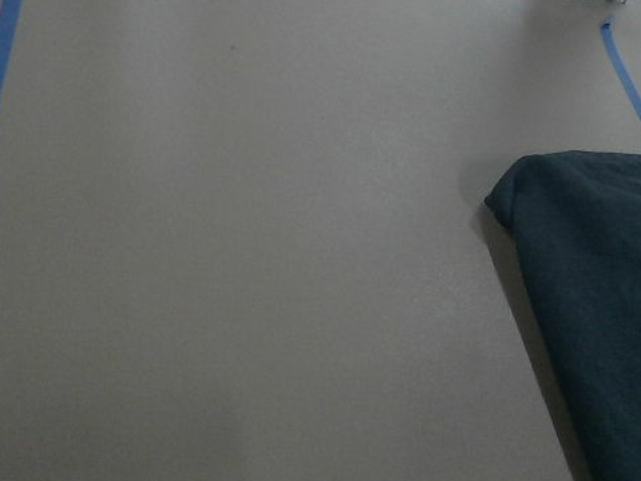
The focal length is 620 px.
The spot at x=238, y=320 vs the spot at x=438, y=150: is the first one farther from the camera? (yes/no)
No.
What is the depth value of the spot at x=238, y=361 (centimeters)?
26.9 cm.
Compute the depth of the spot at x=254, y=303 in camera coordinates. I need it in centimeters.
28.4 cm.
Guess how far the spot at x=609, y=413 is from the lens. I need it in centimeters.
28.1 cm.
